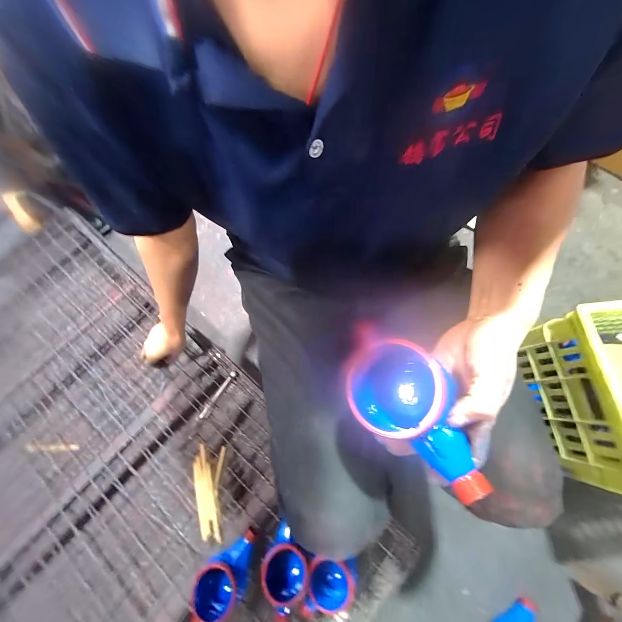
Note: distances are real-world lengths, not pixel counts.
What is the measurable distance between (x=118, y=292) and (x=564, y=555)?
129.2cm

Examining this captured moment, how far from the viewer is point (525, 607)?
0.559m

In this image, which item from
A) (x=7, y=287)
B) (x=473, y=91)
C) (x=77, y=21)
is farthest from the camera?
(x=7, y=287)

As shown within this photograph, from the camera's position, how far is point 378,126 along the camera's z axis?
17.4cm

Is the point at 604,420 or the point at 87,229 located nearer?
the point at 604,420

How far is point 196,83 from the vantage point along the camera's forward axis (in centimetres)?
14.6

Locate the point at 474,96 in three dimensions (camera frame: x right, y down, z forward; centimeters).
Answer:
(10.5, -13.7, 17.1)

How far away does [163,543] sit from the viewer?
21.23 inches

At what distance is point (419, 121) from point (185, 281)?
0.435m

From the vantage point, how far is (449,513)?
26.71 inches

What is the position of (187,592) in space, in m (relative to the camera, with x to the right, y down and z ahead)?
(-0.232, 0.530, 0.500)

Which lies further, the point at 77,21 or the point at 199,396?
the point at 199,396

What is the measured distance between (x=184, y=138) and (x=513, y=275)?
0.314m

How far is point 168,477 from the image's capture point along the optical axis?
577 mm

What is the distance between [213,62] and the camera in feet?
0.480

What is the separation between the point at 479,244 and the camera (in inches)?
12.09

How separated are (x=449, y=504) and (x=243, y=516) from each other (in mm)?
524

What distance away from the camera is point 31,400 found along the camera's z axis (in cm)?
64.2

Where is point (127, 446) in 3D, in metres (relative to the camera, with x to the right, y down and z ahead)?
(-0.414, 0.306, 0.599)

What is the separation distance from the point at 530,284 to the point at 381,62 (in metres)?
0.226

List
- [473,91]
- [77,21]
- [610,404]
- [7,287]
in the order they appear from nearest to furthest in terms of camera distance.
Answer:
[77,21]
[473,91]
[610,404]
[7,287]

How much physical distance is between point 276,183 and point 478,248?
244 millimetres

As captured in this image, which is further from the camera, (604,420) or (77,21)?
(604,420)
